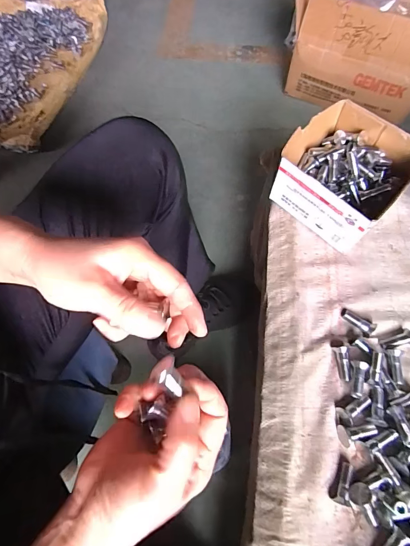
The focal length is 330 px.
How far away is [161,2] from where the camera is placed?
4.061 ft

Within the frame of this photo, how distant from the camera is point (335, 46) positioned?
2.683 feet

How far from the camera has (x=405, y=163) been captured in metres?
0.424

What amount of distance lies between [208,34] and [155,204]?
44.15 inches

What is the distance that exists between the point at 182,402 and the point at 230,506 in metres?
0.470

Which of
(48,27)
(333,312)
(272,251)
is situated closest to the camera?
(333,312)

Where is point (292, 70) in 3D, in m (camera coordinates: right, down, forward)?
(0.255, -0.589, 0.918)

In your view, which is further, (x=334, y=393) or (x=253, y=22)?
(x=253, y=22)

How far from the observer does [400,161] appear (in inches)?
16.94

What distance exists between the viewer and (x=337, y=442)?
0.345 m

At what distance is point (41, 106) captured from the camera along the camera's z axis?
971 millimetres

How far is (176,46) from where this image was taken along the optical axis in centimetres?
110.6

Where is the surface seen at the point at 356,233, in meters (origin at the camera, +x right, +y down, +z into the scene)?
(0.178, -0.048, 0.387)

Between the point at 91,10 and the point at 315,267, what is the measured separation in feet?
4.331

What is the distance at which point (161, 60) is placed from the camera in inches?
42.41

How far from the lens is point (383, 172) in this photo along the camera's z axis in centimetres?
43.7

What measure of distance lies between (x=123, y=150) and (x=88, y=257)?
0.632 ft

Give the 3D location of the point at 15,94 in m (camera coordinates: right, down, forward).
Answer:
(-0.587, -0.555, 0.986)

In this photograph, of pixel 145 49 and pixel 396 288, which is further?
pixel 145 49

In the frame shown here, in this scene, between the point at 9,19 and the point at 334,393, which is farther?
the point at 9,19

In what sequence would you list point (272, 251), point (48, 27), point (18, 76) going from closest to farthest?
1. point (272, 251)
2. point (18, 76)
3. point (48, 27)

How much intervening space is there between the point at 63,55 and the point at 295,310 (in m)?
1.206
